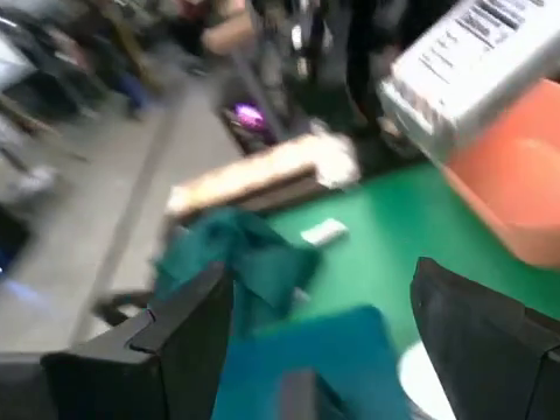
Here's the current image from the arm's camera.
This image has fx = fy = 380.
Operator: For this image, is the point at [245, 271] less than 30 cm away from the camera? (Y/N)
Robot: N
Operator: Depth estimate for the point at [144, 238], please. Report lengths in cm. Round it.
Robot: Roughly 250 cm.
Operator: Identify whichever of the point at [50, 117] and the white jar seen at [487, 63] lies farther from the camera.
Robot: The point at [50, 117] is farther.
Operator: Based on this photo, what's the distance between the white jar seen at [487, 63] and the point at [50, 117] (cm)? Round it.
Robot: Estimated: 487 cm.
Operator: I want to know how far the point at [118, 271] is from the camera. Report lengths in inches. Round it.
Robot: Looks like 93 in.
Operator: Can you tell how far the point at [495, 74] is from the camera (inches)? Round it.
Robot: 6 in from the camera.
